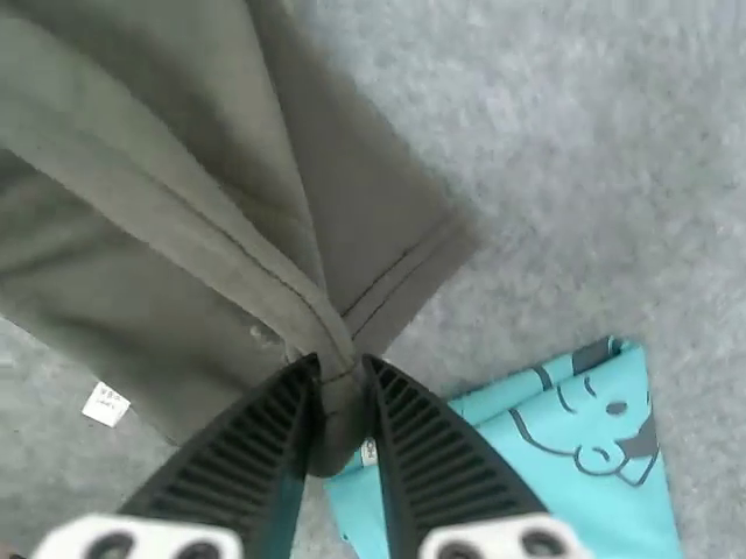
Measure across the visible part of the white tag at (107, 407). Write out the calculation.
True span ≈ 1.7 cm
Endpoints: (89, 396), (122, 416)
Span in pixels = √((122 - 89)² + (416 - 396)²) = 39 px
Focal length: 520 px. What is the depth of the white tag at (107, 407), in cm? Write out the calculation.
Depth = focal length × true span / span in pixels = 520 × 1.7 / 39 = 22.7 cm
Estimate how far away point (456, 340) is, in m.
0.257
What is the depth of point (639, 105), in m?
0.237
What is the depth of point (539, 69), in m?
0.225
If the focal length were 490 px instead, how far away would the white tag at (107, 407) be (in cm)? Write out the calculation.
Depth = focal length × true span / span in pixels = 490 × 1.7 / 39 = 21.4 cm
